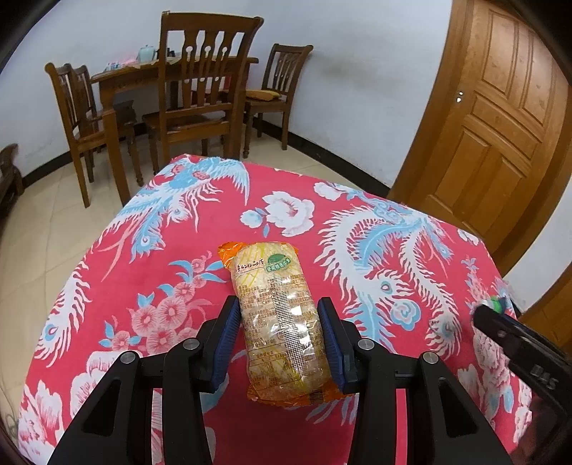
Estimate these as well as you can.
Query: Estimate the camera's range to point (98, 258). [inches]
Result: Looks like 5.9 inches.
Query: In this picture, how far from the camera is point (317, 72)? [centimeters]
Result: Its depth is about 126.4 centimeters.
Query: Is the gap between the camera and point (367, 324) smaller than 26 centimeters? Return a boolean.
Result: true
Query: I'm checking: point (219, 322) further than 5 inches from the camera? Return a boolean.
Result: false
